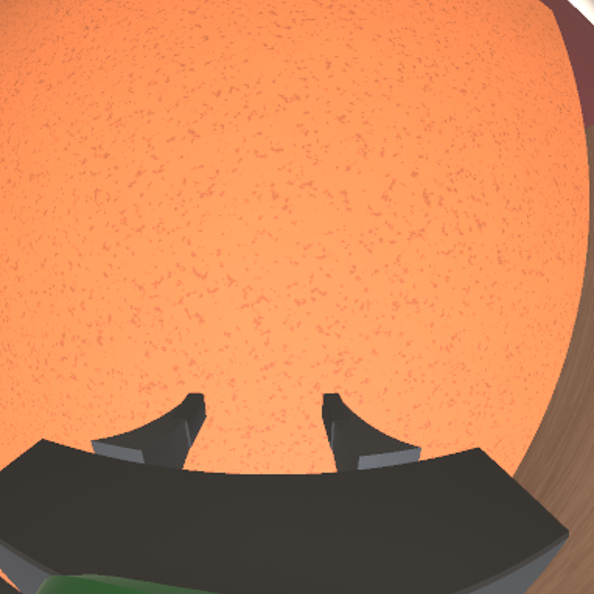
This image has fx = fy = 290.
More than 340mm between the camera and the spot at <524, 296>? no
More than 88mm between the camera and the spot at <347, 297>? yes
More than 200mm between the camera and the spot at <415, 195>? no
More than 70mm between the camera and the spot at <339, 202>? yes
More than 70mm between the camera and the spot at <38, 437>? yes
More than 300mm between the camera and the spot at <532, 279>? no
